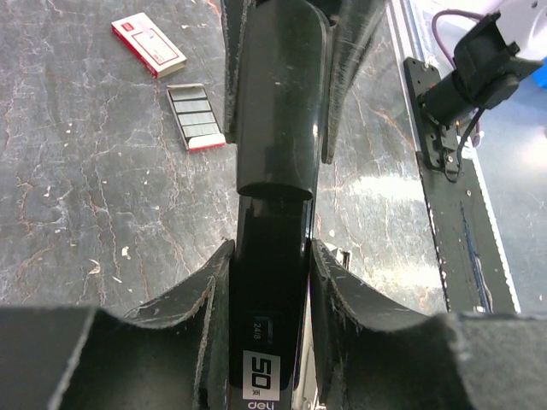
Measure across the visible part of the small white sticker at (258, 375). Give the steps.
True span ≈ 1.3 cm
Edges: (244, 375), (279, 375)
Apparent span = 279 - 244 = 35 px
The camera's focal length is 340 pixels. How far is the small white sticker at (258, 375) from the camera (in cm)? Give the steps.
Distance = focal length · true span / apparent span = 340 · 1.3 / 35 = 12.6 cm
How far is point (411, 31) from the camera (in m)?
0.58
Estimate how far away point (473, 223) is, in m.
0.46
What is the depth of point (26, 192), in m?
0.26
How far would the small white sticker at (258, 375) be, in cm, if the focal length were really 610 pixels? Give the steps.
Distance = focal length · true span / apparent span = 610 · 1.3 / 35 = 22.7 cm
